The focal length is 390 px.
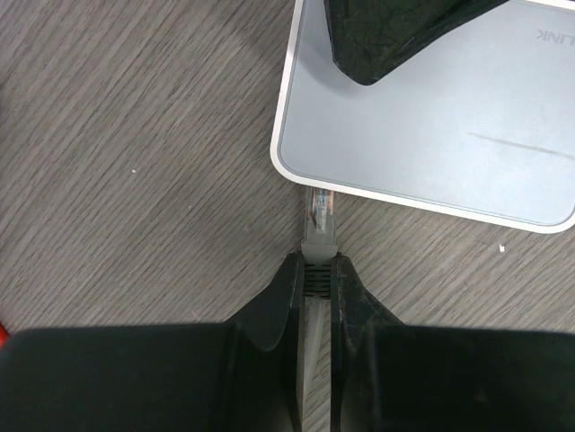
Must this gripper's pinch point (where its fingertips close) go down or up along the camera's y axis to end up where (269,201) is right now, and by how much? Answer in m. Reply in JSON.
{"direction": "up", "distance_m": 0.024}

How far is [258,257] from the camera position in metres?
0.16

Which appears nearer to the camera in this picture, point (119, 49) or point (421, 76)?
point (421, 76)

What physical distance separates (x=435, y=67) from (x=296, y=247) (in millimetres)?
82

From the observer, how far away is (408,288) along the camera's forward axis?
0.494ft

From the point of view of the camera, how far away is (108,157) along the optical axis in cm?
15.8

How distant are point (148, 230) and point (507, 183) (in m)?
0.14

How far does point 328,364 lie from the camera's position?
16.2 centimetres

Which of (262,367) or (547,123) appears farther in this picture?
(547,123)

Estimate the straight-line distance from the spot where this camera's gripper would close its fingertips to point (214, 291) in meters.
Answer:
0.04

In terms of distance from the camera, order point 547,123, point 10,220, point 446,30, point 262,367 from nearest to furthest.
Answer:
point 262,367
point 446,30
point 547,123
point 10,220

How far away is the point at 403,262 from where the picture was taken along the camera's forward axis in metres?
0.15

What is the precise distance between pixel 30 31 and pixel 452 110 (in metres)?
0.16

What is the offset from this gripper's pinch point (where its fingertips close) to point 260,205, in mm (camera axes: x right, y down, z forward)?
(-21, -23, 4)

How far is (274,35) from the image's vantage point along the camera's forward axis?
141 mm

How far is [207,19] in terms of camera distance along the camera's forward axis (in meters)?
0.14

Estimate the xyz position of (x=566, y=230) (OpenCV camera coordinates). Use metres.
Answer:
(0.106, 0.006, 0.138)

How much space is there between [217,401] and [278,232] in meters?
0.12

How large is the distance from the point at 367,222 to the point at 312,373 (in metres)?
0.07

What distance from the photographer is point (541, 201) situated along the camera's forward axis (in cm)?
12.8

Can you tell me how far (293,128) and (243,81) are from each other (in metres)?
0.03

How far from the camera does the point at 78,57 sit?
5.99 inches

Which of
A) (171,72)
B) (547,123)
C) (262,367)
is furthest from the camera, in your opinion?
(171,72)

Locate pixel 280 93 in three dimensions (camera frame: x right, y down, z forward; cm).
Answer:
(-0.2, -4.1, 13.0)

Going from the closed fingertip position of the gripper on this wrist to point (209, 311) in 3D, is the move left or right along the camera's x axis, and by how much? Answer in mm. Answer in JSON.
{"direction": "left", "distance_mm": 42}

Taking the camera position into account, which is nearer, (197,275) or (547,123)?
(547,123)

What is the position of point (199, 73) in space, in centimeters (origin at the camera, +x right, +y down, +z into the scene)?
(-3.2, -5.3, 14.7)
